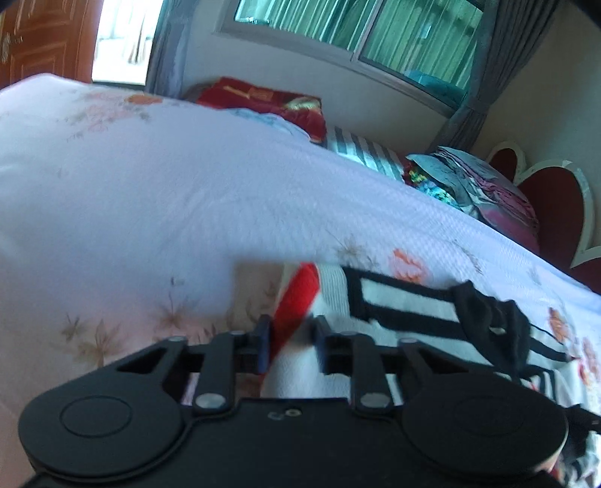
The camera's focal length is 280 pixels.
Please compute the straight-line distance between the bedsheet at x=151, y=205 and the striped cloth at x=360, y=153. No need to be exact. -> 129 centimetres
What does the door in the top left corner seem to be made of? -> Brown wood
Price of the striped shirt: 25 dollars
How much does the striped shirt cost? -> 25 dollars
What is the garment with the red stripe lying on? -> It is lying on the pale floral sheet.
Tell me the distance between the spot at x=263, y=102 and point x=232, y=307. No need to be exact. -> 127 centimetres
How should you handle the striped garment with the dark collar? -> Grip the fabric gently, without snagging it
